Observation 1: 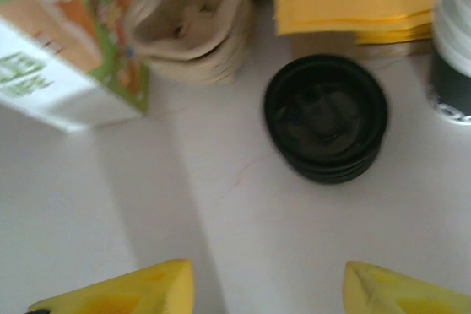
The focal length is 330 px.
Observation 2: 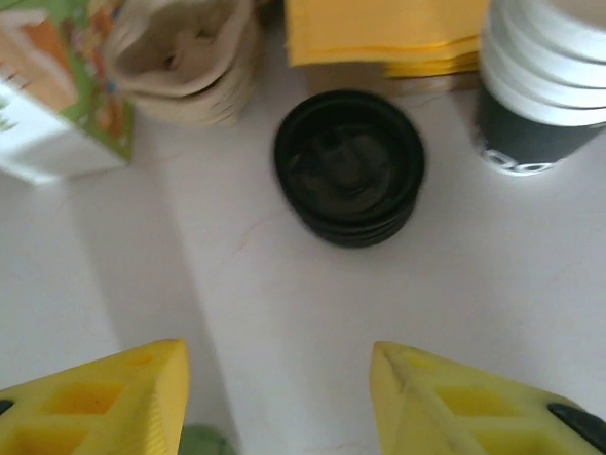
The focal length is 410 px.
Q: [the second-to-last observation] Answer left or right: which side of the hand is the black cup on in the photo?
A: right
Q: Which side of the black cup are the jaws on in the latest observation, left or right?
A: left
